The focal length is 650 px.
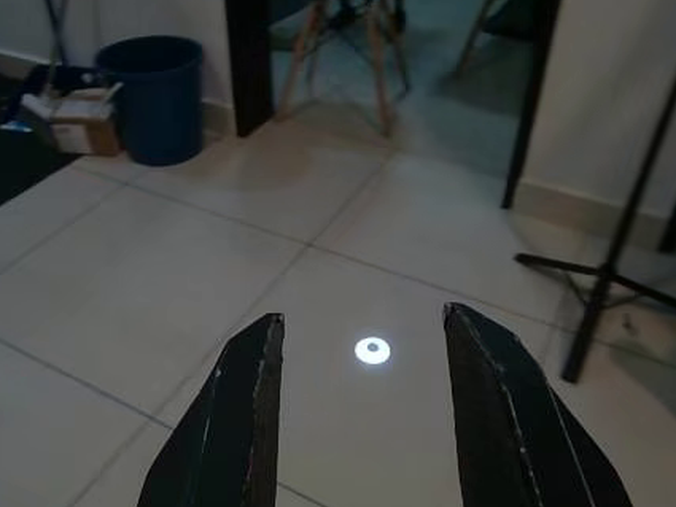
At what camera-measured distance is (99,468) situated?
102.2cm

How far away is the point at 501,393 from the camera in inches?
3.32

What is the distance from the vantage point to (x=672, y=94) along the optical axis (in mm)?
1062

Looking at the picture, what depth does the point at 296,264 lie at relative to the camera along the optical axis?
1.423 m
